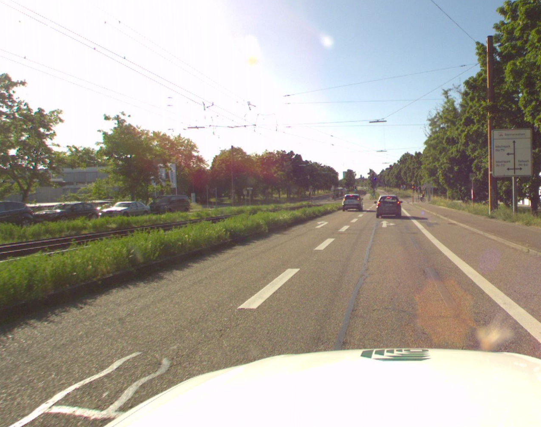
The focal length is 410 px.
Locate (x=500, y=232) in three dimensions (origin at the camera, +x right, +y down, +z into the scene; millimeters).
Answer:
(8344, 732, 13628)

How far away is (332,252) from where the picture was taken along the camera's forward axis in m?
10.8

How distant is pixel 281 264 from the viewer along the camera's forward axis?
30.1 feet

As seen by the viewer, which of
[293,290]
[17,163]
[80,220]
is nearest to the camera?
[293,290]

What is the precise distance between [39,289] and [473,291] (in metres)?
6.16

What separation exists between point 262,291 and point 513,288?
3.93 meters

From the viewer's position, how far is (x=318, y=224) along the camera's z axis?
70.8 ft

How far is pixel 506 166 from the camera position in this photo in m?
19.6

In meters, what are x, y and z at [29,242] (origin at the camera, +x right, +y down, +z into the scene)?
(-7.51, 0.90, 16.66)

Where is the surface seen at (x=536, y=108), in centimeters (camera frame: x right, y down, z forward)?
(1117, -439, 1516)

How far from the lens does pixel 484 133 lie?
23997 mm

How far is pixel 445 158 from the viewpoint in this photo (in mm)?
35193

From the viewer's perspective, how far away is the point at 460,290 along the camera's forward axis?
19.1 ft

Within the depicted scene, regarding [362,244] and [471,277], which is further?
[362,244]

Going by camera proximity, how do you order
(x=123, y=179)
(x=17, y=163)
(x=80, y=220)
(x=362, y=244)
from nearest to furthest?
(x=362, y=244) → (x=80, y=220) → (x=17, y=163) → (x=123, y=179)

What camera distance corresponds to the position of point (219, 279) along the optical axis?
8085 mm

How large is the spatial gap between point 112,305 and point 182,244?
4765 mm

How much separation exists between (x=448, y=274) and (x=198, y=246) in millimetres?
6874

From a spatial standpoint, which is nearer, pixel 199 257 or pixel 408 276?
pixel 408 276

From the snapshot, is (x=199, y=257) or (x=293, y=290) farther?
(x=199, y=257)

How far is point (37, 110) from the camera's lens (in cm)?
3640

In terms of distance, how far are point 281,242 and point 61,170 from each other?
3359 centimetres

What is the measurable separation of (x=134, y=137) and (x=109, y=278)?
42880mm
